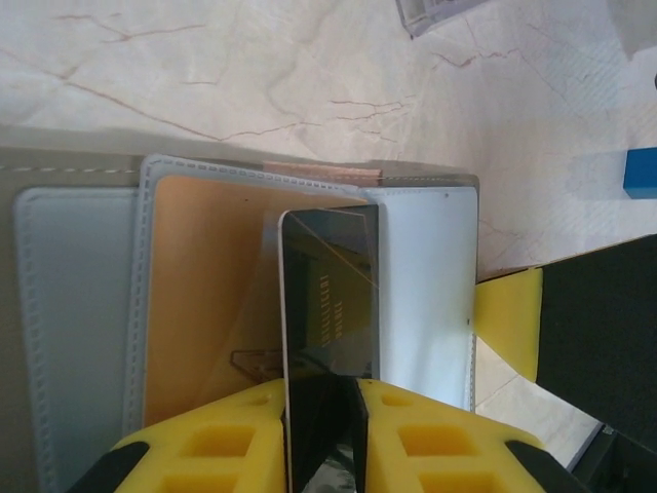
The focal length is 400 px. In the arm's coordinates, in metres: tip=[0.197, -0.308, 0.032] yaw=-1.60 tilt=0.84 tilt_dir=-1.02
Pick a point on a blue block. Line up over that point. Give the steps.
Blue block: pixel (640, 184)
Where the gripper would land: (326, 400)
Gap right in the picture ≈ 0.324 m
Gap up in the picture ≈ 0.073 m
Picture right, in the arm's axes = (cos(yaw), sin(yaw)) = (cos(-1.60), sin(-1.60)) = (-0.029, -1.000)
Picture up, in the arm's axes = (-sin(yaw), cos(yaw)) = (1.000, -0.029)
Move = gap right × picture right + gap up × picture up = 0.324 × (-0.029, -1.000) + 0.073 × (1.000, -0.029) = (0.064, -0.326) m
Target = tip + move = (0.197, -0.308) + (0.064, -0.326) = (0.261, -0.634) m
Length of the move = √(0.064² + (-0.326)²) = 0.332 m
Lined up to begin with (within 0.02 m)? 0.332 ≥ 0.02, so no
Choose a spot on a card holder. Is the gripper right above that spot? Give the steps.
Card holder: pixel (74, 231)
Where the gripper would land: (326, 400)
Gap right in the picture ≈ -0.046 m
Gap up in the picture ≈ 0.039 m
Picture right, in the arm's axes = (cos(yaw), sin(yaw)) = (cos(-1.60), sin(-1.60)) = (-0.029, -1.000)
Picture up, in the arm's axes = (-sin(yaw), cos(yaw)) = (1.000, -0.029)
Move = gap right × picture right + gap up × picture up = -0.046 × (-0.029, -1.000) + 0.039 × (1.000, -0.029) = (0.040, 0.045) m
Target = tip + move = (0.197, -0.308) + (0.040, 0.045) = (0.237, -0.263) m
Length of the move = √(0.040² + 0.045²) = 0.060 m
Lined up (within 0.02 m)? 0.060 ≥ 0.02, so no
